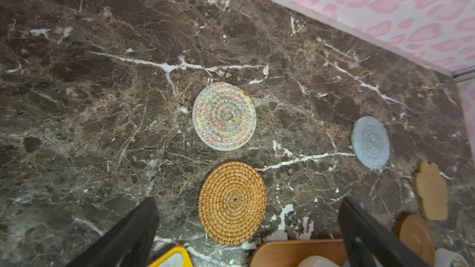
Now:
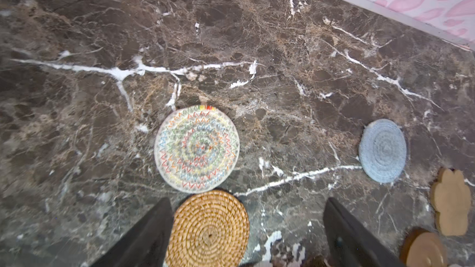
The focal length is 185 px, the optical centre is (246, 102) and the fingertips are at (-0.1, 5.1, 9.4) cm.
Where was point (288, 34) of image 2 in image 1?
[291, 47]
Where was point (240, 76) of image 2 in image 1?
[256, 75]
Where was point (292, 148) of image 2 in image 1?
[298, 135]
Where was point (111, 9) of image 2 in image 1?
[163, 21]
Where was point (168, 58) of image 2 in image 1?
[203, 58]
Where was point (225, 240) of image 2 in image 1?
[247, 203]
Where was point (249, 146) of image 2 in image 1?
[265, 130]
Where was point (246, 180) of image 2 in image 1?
[263, 158]
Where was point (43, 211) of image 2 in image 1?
[104, 170]
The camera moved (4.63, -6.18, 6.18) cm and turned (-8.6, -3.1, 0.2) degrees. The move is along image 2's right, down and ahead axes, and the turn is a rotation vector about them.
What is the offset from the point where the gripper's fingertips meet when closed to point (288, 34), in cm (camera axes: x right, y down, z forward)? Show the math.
Same point in image 1: (291, 47)
Lens distortion: small
Corrected for the turn = (291, 47) rotated by (8.6, 3.1, -0.2) degrees = (305, 14)
Disparity in y = 14 - 34 = -20 px
Pixels from centre = 14 - 102 = -88 px
Depth = (focal length · move down - pixels from centre · move ahead) / disparity = (185 · (-6.18) - (-88) · 6.18) / (-20) = (-1143.3 - (-543.84)) / (-20) = -599.46 / (-20) = 30.0 cm
Right of the camera ≈ 6.7 cm
Down from the camera ≈ -10.3 cm
Offset = (right, down, depth) - fingertips = (6.7, -10.3, 30.0) - (-0.1, 5.1, 9.4) = (6.8, -15.4, 20.6) cm
Would the fingertips close on that exact spot? no
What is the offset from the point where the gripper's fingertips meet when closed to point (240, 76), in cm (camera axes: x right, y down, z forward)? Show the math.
Same point in image 1: (256, 75)
Lens distortion: small
Corrected for the turn = (256, 75) rotated by (8.6, 3.1, -0.2) degrees = (266, 46)
Disparity in y = 46 - 76 = -30 px
Pixels from centre = 46 - 102 = -56 px
Depth = (focal length · move down - pixels from centre · move ahead) / disparity = (185 · (-6.18) - (-56) · 6.18) / (-30) = (-1143.3 - (-346.08)) / (-30) = -797.22 / (-30) = 26.6 cm
Right of the camera ≈ -0.9 cm
Down from the camera ≈ -3.5 cm
Offset = (right, down, depth) - fingertips = (-0.9, -3.5, 26.6) - (-0.1, 5.1, 9.4) = (-0.8, -8.6, 17.2) cm
Would the fingertips close on that exact spot? no
